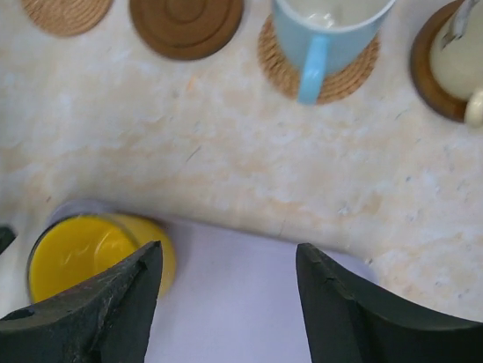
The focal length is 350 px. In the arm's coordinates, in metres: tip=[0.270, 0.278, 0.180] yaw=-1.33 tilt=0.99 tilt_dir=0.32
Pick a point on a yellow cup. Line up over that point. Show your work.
Yellow cup: at (81, 247)
Where the gripper would land: (254, 245)
Offset right in the image ≈ -0.122 m
Offset up in the image ≈ -0.001 m
Image right, in the arm's axes = (cos(yaw), sin(yaw)) = (cos(-1.33), sin(-1.33)) = (0.238, -0.971)
Image up, in the arm's axes = (-sin(yaw), cos(yaw)) = (0.971, 0.238)
Move = offset right * image right + offset up * image up = -0.122 * (0.238, -0.971) + (-0.001) * (0.971, 0.238) = (-0.030, 0.118) m
Target = tip + move = (0.270, 0.278) + (-0.030, 0.118) = (0.240, 0.396) m
Distance to move = sqrt((-0.030)^2 + 0.118^2) = 0.122 m
Lined up already (within 0.02 m)? 0.122 >= 0.02, so no
